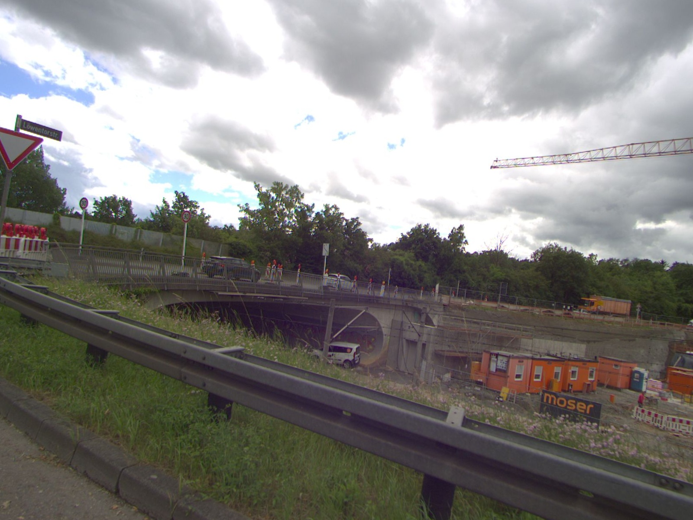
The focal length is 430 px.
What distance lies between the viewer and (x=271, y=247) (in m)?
47.2

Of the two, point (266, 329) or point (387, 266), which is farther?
point (387, 266)

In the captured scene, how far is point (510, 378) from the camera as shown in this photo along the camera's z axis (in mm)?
31205

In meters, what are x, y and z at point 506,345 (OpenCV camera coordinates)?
(15.48, 7.89, 40.25)

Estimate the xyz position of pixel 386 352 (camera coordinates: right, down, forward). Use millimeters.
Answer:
(3683, 7983, 38220)

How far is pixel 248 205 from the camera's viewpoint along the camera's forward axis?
48178 millimetres

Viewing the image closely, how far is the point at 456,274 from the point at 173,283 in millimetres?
52089

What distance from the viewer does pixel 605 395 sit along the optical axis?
3814 centimetres

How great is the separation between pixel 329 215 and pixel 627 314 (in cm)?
5389

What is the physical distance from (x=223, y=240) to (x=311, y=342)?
13253mm

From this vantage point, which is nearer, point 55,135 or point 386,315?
point 55,135

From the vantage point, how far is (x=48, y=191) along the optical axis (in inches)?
1927

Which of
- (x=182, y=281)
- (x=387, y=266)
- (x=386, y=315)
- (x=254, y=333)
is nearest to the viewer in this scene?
(x=182, y=281)

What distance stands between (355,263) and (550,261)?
38697mm

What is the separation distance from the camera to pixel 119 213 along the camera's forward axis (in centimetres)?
7420

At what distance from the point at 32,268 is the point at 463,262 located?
200 feet

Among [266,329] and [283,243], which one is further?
[283,243]

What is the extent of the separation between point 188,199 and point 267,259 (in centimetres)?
3125

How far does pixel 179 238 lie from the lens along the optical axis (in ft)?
134

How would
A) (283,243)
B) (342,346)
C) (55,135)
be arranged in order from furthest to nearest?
(283,243)
(342,346)
(55,135)

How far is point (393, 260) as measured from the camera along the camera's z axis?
58496 mm

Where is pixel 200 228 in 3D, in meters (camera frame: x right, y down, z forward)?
(-14.54, -3.04, 43.90)

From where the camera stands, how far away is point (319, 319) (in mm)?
39446
